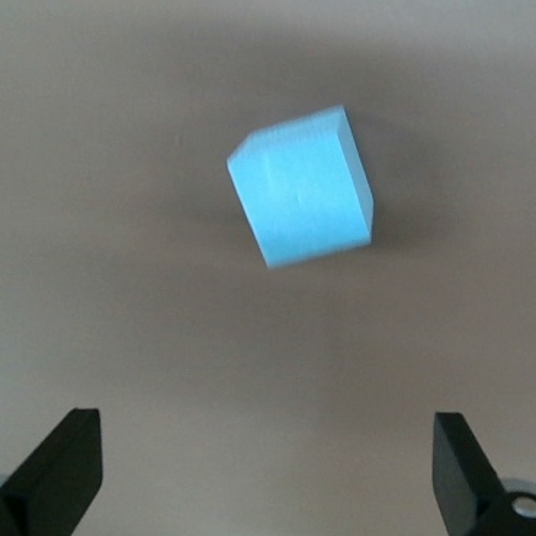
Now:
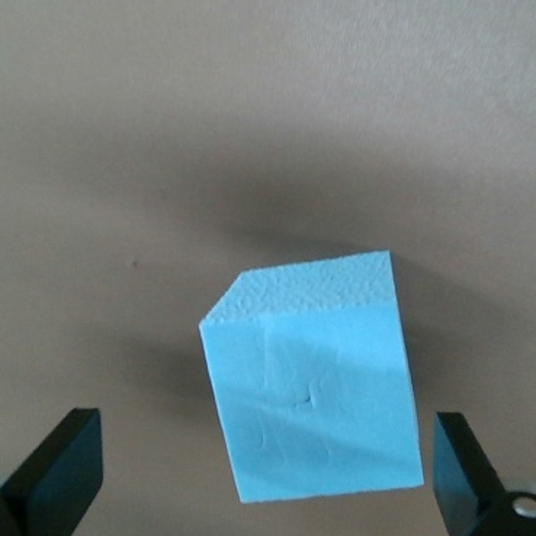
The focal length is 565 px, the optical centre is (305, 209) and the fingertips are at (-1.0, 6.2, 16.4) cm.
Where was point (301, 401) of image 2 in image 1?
[292, 201]
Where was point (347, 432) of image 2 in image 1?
[322, 214]
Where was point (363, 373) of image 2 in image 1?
[325, 178]
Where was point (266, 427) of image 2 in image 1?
[275, 220]
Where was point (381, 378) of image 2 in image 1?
[336, 179]
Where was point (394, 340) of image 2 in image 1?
[339, 154]
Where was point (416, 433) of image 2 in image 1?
[360, 210]
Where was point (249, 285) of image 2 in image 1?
[256, 138]
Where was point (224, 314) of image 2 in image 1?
[240, 154]
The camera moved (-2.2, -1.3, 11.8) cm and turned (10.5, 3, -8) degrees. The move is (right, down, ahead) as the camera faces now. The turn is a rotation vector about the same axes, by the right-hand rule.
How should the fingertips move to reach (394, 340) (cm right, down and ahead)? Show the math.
Match in image 1: (339, 154)
Lens distortion: small
Corrected for the turn = (339, 154) rotated by (-10.5, -3, 8) degrees = (309, 261)
Disparity in x = 309 - 394 = -85 px
Pixels from centre = 309 - 305 = 4 px
Depth = (focal length × move right - pixels from centre × move ahead) / disparity = (565 × (-2.2) - 4 × 11.8) / (-85) = (-1243 - 47.2) / (-85) = -1290.2 / (-85) = 15.2 cm
Right of the camera = (x - centre x) × depth / focal length = (394 - 305) × 15.2 / 565 = 2.4 cm
Down from the camera = (y - centre y) × depth / focal length = (340 - 209) × 15.2 / 565 = 3.5 cm
From the fingertips = (right, down, depth) - fingertips = (2.4, 3.5, 15.2) - (-1.0, 6.2, 16.4) = (3.4, -2.7, -1.2) cm
Would the fingertips close on that exact spot? no
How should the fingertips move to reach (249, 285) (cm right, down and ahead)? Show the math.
Match in image 1: (256, 138)
Lens distortion: small
Corrected for the turn = (256, 138) rotated by (-10.5, -3, 8) degrees = (230, 233)
Disparity in y = 233 - 285 = -52 px
Pixels from centre = 233 - 209 = 24 px
Depth = (focal length × move down - pixels from centre × move ahead) / disparity = (565 × (-1.3) - 24 × 11.8) / (-52) = (-734.5 - 283.2) / (-52) = -1017.7 / (-52) = 19.6 cm
Right of the camera = (x - centre x) × depth / focal length = (249 - 305) × 19.6 / 565 = -1.9 cm
Down from the camera = (y - centre y) × depth / focal length = (285 - 209) × 19.6 / 565 = 2.6 cm
From the fingertips = (right, down, depth) - fingertips = (-1.9, 2.6, 19.6) - (-1.0, 6.2, 16.4) = (-0.9, -3.6, 3.2) cm
Would the fingertips close on that exact spot? no
